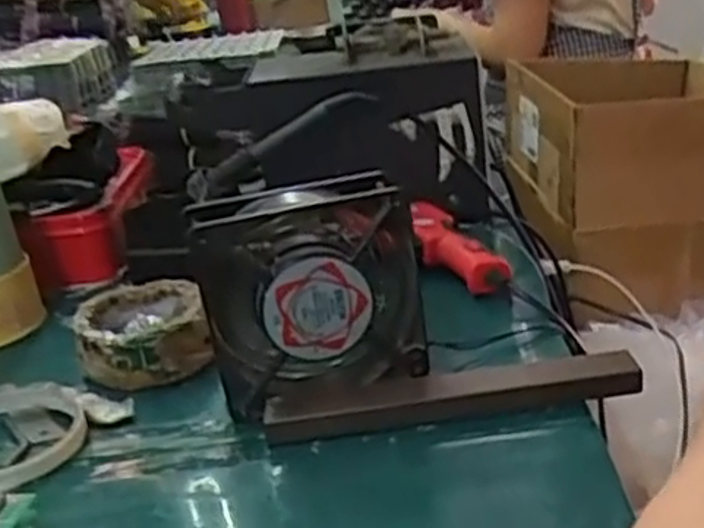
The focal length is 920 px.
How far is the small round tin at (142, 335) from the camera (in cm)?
59.4
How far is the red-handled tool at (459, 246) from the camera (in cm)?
70.0
